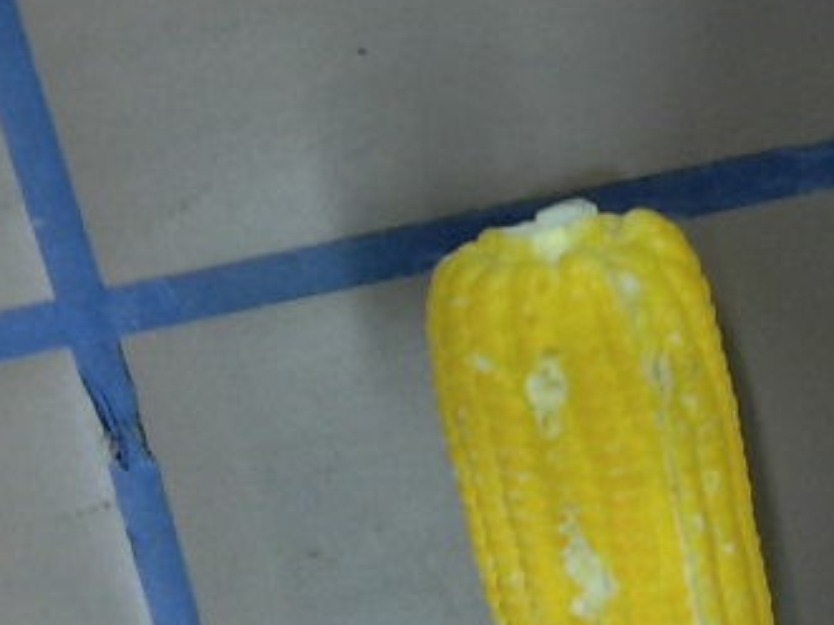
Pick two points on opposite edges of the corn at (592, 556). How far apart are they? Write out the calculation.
Real span ≈ 4.7 cm
Edge pixels: (483, 581), (751, 521)
Span in pixels = √((751 - 483)² + (581 - 521)²) = 275 px
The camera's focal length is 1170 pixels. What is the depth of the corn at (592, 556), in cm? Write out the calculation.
Distance = focal length · real span / span in pixels = 1170 · 4.7 / 275 = 20.0 cm
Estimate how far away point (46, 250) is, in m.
0.23
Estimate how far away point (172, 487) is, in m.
0.24
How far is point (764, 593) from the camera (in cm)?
21.1
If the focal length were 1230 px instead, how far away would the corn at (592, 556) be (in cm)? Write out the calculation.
Distance = focal length · real span / span in pixels = 1230 · 4.7 / 275 = 21.0 cm
